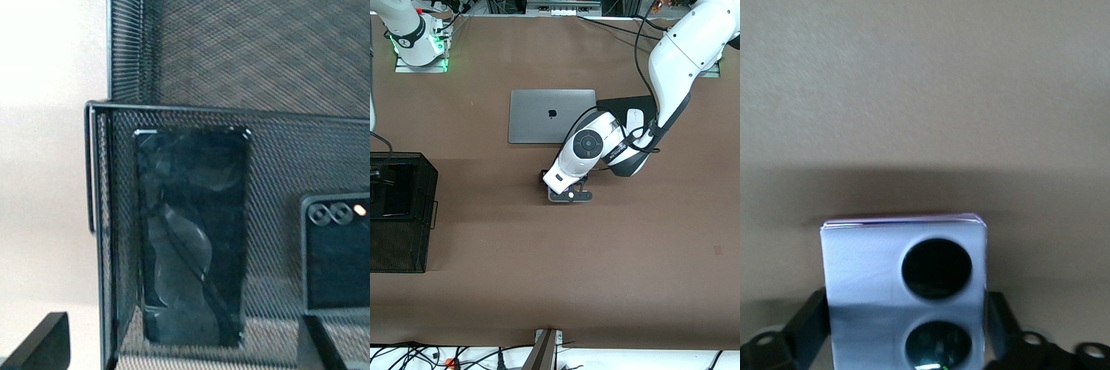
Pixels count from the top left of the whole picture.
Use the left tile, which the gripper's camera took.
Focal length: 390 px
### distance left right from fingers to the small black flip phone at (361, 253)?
Right: 106 mm.

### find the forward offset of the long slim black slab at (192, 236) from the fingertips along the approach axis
140 mm.

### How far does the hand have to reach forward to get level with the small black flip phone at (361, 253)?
83 mm.

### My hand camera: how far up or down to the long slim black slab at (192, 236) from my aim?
Up: 2 mm.

